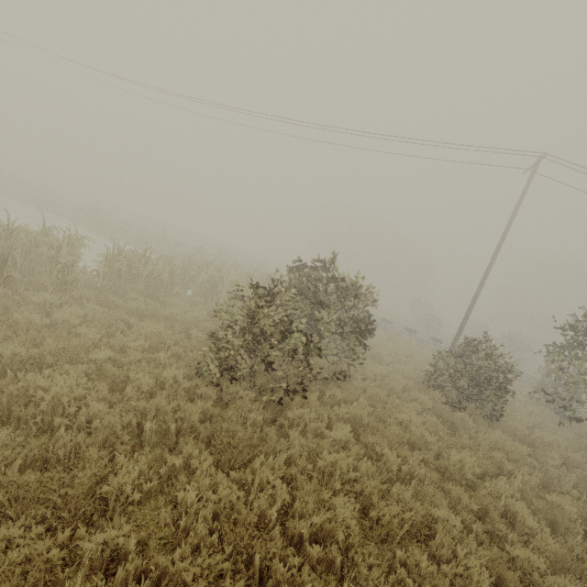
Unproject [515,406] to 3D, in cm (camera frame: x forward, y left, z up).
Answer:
(1315, -992, -507)

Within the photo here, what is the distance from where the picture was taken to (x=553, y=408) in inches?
603

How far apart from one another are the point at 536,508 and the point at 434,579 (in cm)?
392

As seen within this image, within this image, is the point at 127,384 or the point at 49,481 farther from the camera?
the point at 127,384

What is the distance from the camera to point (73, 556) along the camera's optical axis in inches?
115

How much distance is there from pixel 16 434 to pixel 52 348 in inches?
73.8

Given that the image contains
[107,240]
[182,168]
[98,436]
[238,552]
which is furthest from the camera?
[182,168]

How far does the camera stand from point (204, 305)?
11422 mm

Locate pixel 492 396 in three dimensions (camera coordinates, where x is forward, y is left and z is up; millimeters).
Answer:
(9938, -6723, -3494)

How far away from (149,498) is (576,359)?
11.9 metres

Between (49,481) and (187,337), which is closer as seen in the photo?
(49,481)

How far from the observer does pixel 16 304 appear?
7039 mm

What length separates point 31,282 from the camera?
8.39 m

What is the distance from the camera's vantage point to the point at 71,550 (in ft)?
9.55

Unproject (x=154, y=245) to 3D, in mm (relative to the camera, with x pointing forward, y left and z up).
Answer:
(22578, 10689, 3704)

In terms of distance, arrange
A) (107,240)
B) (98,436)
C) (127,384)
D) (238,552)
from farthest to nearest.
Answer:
(107,240)
(127,384)
(98,436)
(238,552)

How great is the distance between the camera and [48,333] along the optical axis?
6.12m

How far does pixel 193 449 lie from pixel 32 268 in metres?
8.13

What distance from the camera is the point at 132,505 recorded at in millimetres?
3596

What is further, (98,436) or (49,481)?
(98,436)

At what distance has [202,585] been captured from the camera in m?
2.57
